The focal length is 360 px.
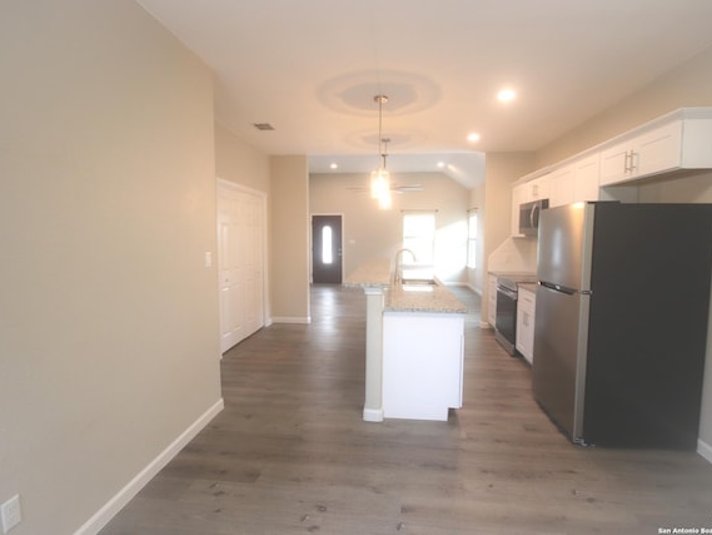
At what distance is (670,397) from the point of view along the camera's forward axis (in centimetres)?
230

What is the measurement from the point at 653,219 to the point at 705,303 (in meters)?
0.65

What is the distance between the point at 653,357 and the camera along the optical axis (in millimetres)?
2296

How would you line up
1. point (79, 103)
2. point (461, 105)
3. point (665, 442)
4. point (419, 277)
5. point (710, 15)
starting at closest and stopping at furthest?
point (79, 103) → point (710, 15) → point (665, 442) → point (461, 105) → point (419, 277)

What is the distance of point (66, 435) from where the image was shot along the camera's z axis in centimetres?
160

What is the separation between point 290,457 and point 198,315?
119 cm

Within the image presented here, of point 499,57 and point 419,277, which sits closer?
point 499,57

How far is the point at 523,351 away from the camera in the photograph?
154 inches

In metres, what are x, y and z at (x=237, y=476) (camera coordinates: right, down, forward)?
(-0.71, 1.26, 2.16)

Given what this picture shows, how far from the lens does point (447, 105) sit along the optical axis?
11.2 ft

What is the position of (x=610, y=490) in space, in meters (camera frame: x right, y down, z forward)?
(1.45, 1.27, 1.99)

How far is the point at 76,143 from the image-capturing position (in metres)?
1.63

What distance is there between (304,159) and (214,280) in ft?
10.6

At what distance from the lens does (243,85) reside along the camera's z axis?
3027 mm

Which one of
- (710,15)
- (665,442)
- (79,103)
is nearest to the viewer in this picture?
(79,103)

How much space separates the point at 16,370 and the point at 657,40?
3.81 metres

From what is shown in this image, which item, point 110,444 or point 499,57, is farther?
point 499,57

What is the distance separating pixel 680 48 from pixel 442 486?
3187mm

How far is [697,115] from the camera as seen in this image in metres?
2.06

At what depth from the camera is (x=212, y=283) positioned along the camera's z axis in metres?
2.83

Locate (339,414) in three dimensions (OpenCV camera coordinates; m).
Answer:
(-0.13, 1.19, 2.89)

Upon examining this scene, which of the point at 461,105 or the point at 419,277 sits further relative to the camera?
the point at 419,277

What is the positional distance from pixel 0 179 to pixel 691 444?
13.0 ft
